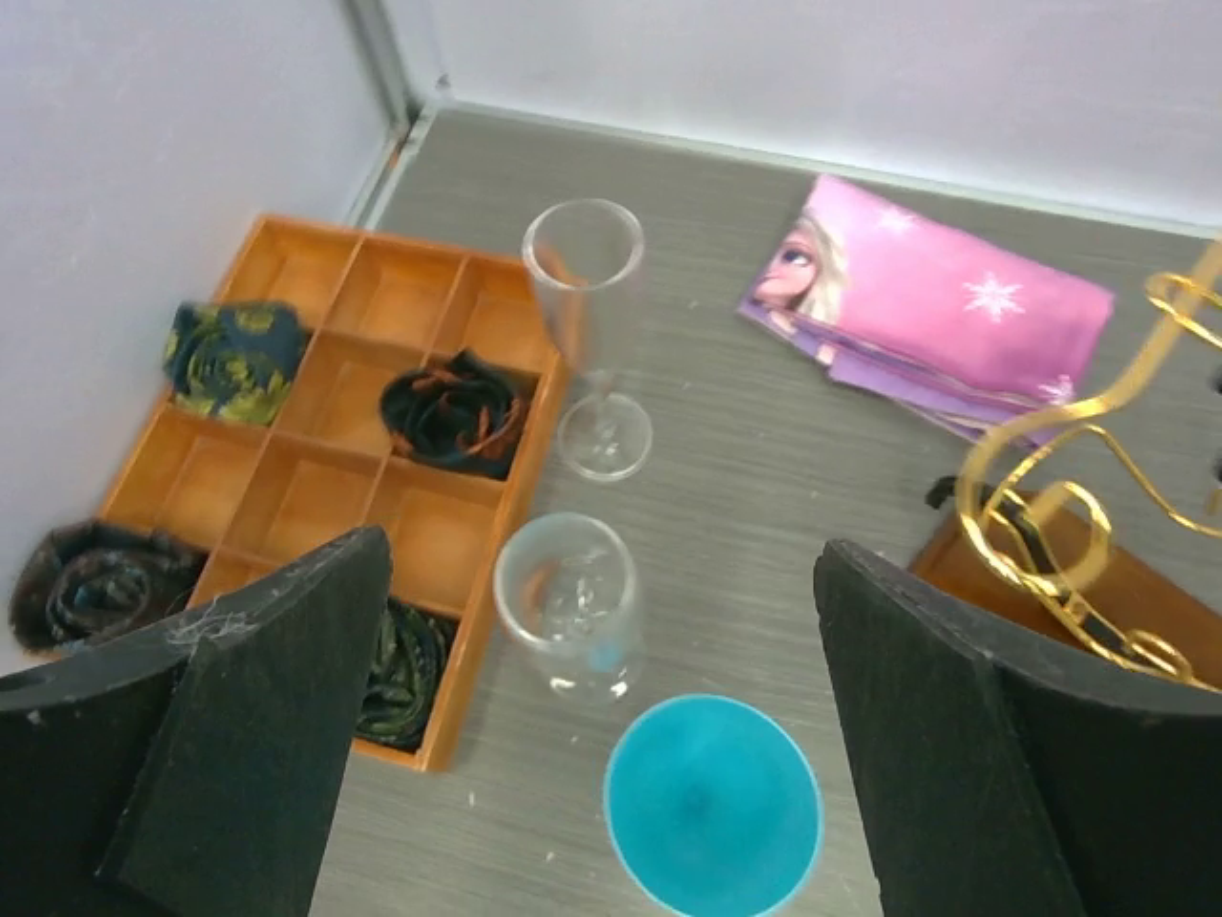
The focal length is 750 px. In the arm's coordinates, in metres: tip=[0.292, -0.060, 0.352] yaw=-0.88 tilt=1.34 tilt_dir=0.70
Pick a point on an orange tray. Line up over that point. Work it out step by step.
Orange tray: at (256, 495)
Spot straight below the gripper: (625, 736)
Gap right in the picture ≈ -0.243 m
Gap up in the picture ≈ 0.145 m
Picture right, in the arm's axes = (cos(yaw), sin(yaw)) = (cos(-0.88), sin(-0.88)) = (0.637, -0.771)
Picture up, in the arm's axes = (-sin(yaw), cos(yaw)) = (0.771, 0.637)
Move = gap right · picture right + gap up · picture up = -0.243 · (0.637, -0.771) + 0.145 · (0.771, 0.637) = (-0.043, 0.280) m
Goal = tip + move = (0.292, -0.060) + (-0.043, 0.280) = (0.249, 0.220) m
Distance to move = √((-0.043)² + 0.280²) = 0.283 m
Lined up already (within 0.02 m)? 0.283 ≥ 0.02, so no
